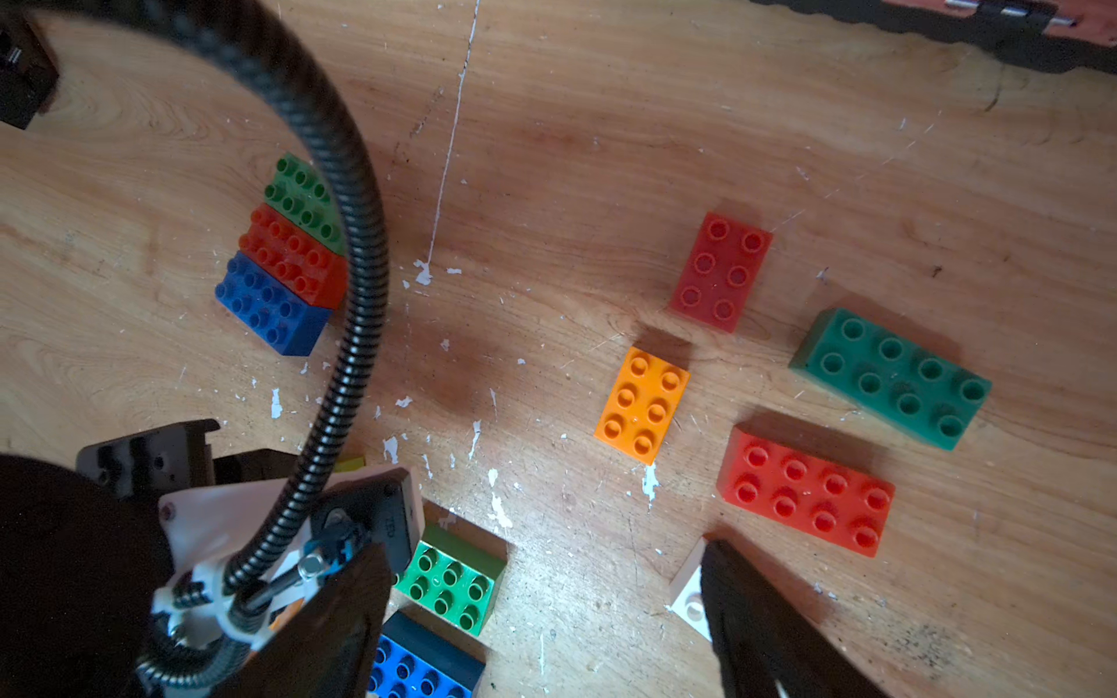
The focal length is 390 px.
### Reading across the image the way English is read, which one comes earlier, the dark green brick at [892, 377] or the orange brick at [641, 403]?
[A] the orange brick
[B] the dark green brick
A

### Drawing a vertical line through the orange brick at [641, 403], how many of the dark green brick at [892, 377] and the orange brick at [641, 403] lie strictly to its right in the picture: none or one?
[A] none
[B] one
B

